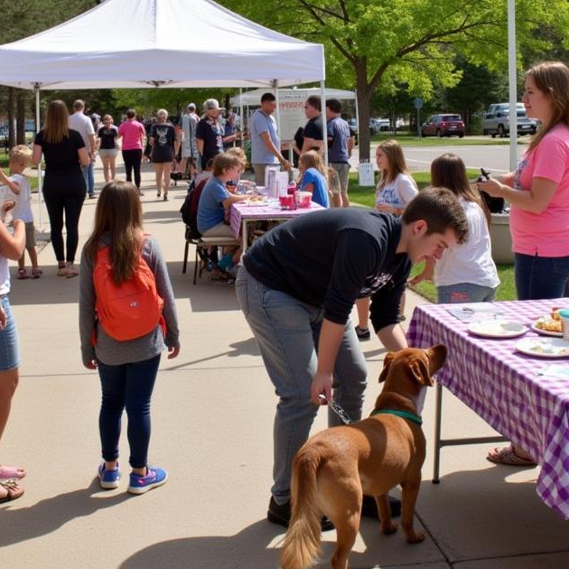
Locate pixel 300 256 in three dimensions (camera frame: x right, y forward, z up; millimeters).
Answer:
(64, 3675, 113)

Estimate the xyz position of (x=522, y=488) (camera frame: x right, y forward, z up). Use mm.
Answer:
(1155, 4522, -985)

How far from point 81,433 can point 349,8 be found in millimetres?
19886

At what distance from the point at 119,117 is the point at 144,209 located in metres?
54.8

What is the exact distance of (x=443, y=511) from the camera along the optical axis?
14.0ft

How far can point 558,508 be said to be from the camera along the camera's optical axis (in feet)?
10.0

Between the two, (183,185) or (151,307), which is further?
(183,185)

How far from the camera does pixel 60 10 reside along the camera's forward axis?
37.5 m

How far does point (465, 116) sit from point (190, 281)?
57.0 m

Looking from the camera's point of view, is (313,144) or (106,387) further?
(313,144)

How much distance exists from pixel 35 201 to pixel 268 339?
1622 cm

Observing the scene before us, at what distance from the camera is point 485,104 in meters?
62.5

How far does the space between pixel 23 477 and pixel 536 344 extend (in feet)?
8.62

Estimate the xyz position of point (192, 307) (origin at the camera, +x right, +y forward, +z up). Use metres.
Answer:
(-0.89, 8.83, -0.22)

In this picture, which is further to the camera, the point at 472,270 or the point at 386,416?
the point at 472,270

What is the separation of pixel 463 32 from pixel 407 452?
22.4m

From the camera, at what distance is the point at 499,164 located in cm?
2714

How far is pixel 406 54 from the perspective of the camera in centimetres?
2597

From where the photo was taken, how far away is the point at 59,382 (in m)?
6.36

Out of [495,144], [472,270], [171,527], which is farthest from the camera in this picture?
[495,144]

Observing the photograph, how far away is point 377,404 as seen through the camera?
3.86m

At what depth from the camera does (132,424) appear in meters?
4.37

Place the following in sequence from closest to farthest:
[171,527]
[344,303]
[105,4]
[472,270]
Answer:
[344,303]
[171,527]
[472,270]
[105,4]
